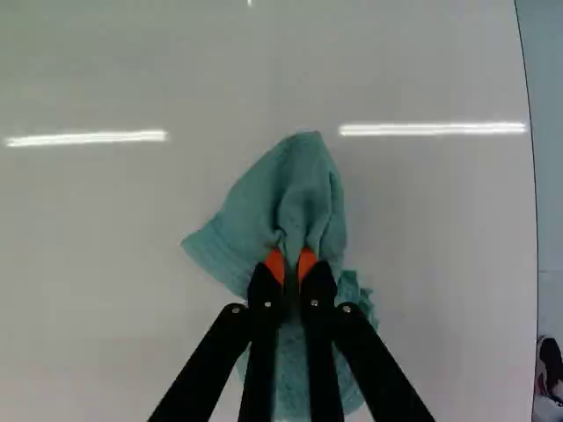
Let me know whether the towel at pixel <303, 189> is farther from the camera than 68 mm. yes
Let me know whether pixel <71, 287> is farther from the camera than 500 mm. no
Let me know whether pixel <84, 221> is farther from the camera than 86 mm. yes
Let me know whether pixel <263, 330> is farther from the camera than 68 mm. yes
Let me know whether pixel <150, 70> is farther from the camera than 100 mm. yes
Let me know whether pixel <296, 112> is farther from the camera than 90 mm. yes
